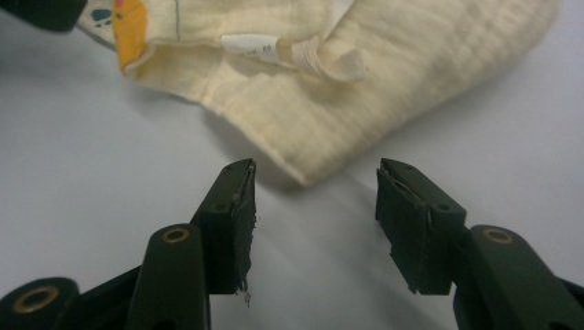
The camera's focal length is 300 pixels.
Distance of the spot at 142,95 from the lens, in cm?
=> 14.5 cm.
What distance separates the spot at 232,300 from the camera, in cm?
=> 10.0 cm.
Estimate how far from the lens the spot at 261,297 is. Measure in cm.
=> 10.0 cm.
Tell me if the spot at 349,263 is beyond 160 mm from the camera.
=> No.
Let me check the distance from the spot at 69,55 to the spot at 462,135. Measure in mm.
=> 201 mm.
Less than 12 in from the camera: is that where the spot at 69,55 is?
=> Yes.
